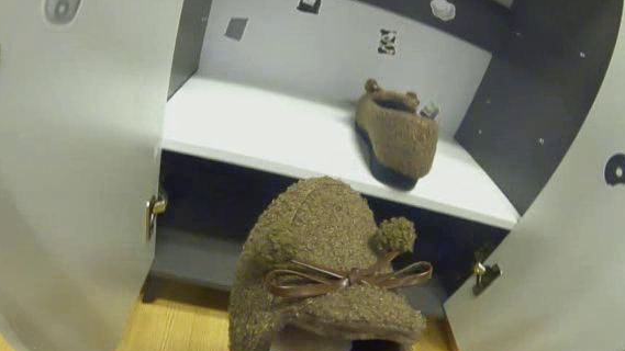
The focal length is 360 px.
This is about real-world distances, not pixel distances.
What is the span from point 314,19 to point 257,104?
0.669ft

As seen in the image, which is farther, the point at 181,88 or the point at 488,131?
the point at 488,131

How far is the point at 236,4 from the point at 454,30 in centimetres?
39.2

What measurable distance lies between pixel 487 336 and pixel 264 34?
0.641 m

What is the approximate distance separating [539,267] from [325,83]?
1.583ft

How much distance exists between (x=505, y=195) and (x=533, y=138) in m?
0.119

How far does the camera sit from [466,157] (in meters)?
0.624

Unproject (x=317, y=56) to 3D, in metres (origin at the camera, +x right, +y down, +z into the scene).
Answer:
(0.017, -0.235, 0.581)

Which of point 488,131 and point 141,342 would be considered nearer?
point 141,342

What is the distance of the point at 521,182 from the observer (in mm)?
505

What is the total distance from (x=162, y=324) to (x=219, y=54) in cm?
51.1

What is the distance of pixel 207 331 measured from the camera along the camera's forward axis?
0.473 m

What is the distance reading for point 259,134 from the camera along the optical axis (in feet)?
1.402

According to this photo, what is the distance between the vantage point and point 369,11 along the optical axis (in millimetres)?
544

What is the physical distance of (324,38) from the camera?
0.562 meters

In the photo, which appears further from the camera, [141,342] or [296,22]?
[296,22]

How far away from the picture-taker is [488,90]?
1.999ft

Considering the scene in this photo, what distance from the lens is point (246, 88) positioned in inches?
22.10

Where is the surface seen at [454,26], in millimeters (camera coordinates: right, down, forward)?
(277, -315, 568)

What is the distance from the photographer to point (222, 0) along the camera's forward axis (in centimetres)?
50.0

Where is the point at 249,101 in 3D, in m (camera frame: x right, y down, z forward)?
(-0.091, -0.129, 0.516)
